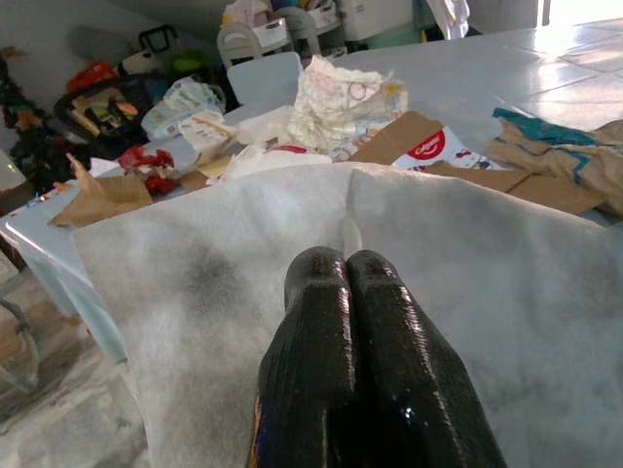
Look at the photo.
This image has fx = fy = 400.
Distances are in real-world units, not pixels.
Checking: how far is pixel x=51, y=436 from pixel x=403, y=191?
~54.2 in.
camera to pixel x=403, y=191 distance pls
~5.0 in.
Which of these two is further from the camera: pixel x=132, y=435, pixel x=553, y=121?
Pixel x=132, y=435.
